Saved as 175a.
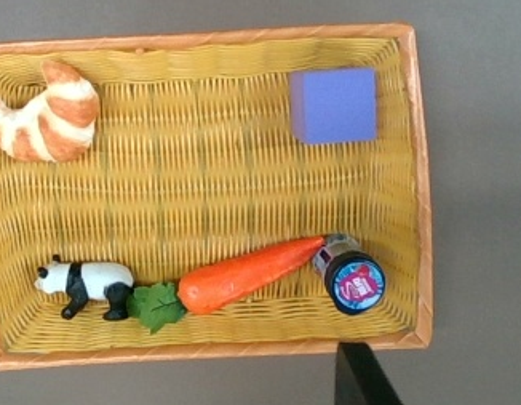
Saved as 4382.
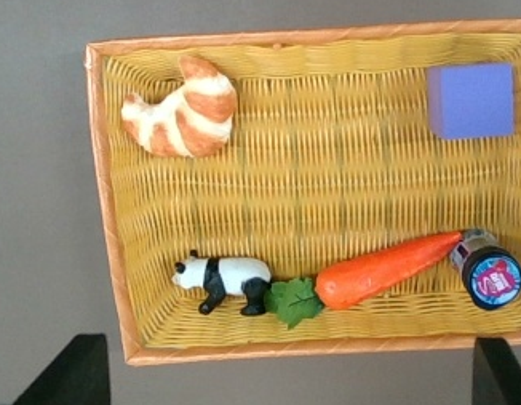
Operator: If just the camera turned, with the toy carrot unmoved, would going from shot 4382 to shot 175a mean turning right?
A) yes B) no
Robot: A
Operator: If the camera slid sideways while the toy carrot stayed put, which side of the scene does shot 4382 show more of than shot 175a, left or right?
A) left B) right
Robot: A
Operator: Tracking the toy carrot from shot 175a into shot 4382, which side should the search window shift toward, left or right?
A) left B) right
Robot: B
